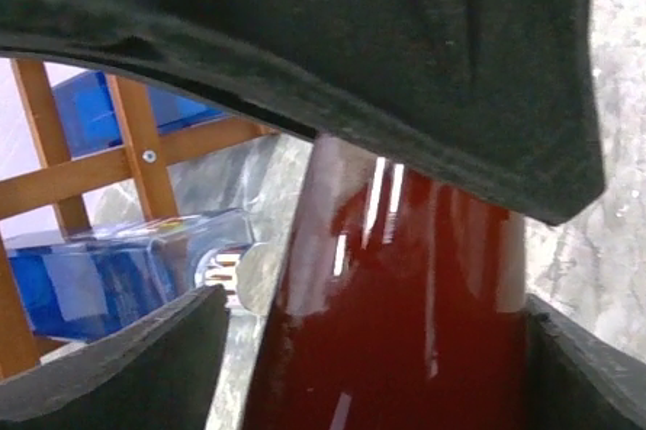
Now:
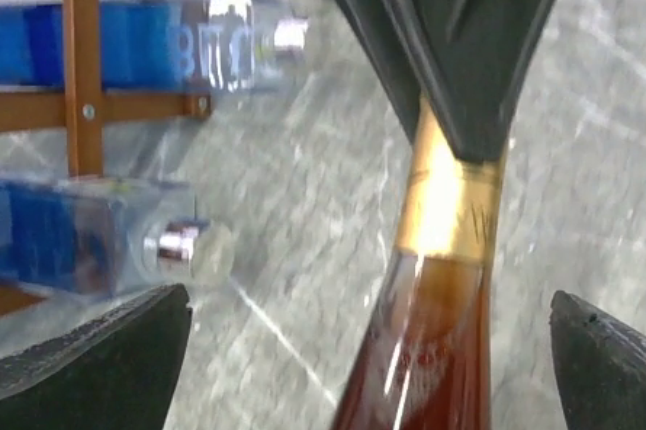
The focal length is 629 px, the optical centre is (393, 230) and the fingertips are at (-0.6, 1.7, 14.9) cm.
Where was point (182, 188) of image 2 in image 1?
[231, 213]
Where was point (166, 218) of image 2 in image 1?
[215, 247]
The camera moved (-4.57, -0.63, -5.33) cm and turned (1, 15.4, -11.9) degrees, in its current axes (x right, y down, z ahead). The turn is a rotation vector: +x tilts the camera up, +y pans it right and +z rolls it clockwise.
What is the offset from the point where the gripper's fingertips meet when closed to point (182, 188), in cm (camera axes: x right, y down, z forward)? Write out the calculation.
Same point in image 1: (231, 213)
Lens distortion: small
With the camera's turn undone = (231, 213) rotated by (-1, -15.4, 11.9) degrees = (41, 167)
Parallax in x = 41 - 182 = -141 px
Pixels from centre = 41 - 393 = -352 px
Depth = (focal length · move right - pixels from centre · move ahead) / parallax = (629 · (-4.57) - (-352) · (-5.33)) / (-141) = (-2874.53 - 1876.16) / (-141) = -4750.69 / (-141) = 33.7 cm
Right of the camera = (x - centre x) · depth / focal length = (182 - 393) · 33.7 / 629 = -11.3 cm
Down from the camera = (y - centre y) · depth / focal length = (188 - 230) · 33.7 / 629 = -2.3 cm
Offset = (right, down, depth) - fingertips = (-11.3, -2.3, 33.7) - (-0.6, 1.7, 14.9) = (-10.7, -4.0, 18.8) cm
If I closed now, would that point be between the fingertips? no
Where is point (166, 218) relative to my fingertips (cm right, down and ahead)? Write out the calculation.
Same point in image 1: (215, 247)
Lens distortion: small
With the camera's turn undone = (215, 247) rotated by (-1, -15.4, 11.9) degrees = (12, 200)
Parallax in x = 12 - 166 = -154 px
Pixels from centre = 12 - 393 = -381 px
Depth = (focal length · move right - pixels from centre · move ahead) / parallax = (629 · (-4.57) - (-381) · (-5.33)) / (-154) = (-2874.53 - 2030.73) / (-154) = -4905.26 / (-154) = 31.9 cm
Right of the camera = (x - centre x) · depth / focal length = (166 - 393) · 31.9 / 629 = -11.5 cm
Down from the camera = (y - centre y) · depth / focal length = (218 - 230) · 31.9 / 629 = -0.6 cm
Offset = (right, down, depth) - fingertips = (-11.5, -0.6, 31.9) - (-0.6, 1.7, 14.9) = (-10.9, -2.3, 17.0) cm
If I closed now, would that point be between the fingertips? no
